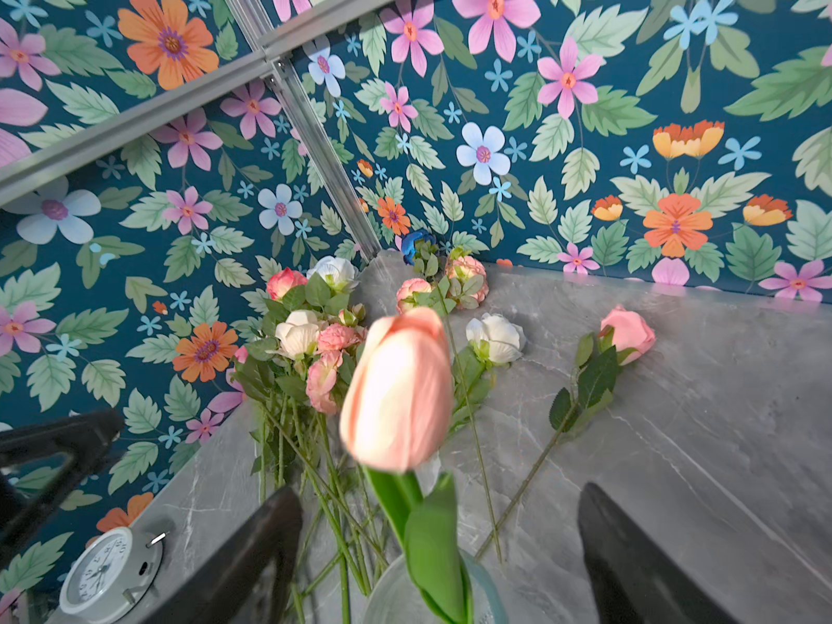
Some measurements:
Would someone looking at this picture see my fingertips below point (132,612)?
No

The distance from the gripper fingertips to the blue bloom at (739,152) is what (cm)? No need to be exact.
~45 cm

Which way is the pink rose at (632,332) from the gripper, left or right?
Right

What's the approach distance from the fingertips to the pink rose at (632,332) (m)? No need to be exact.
~0.27 m

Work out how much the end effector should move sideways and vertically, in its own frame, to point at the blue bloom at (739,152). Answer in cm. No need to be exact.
31 cm to the right, 6 cm up

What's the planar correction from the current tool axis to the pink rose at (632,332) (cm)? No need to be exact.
22 cm to the right, 11 cm down

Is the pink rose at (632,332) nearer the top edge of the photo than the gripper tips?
Yes

